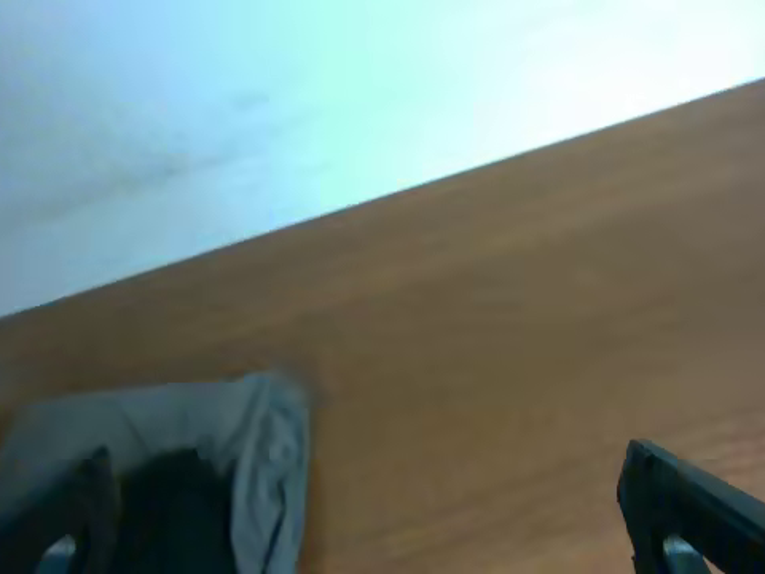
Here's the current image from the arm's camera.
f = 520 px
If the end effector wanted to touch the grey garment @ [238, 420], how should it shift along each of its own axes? Left by 11.3 cm; down by 21.9 cm; forward by 27.1 cm.
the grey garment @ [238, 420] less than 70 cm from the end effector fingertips Yes.
